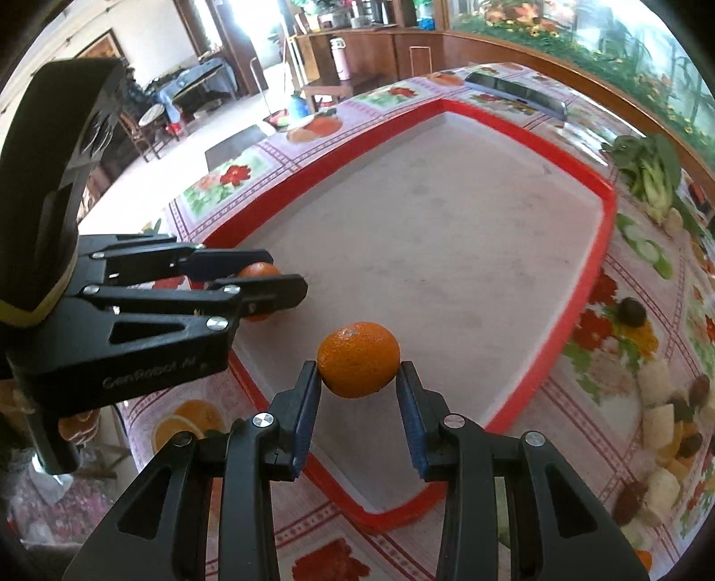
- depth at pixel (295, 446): 2.8 inches
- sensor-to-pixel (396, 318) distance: 6.0 inches
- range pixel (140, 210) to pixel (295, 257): 98.9 inches
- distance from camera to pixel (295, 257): 7.2 inches
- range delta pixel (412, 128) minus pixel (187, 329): 6.1 inches
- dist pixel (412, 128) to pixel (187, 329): 10.1 inches
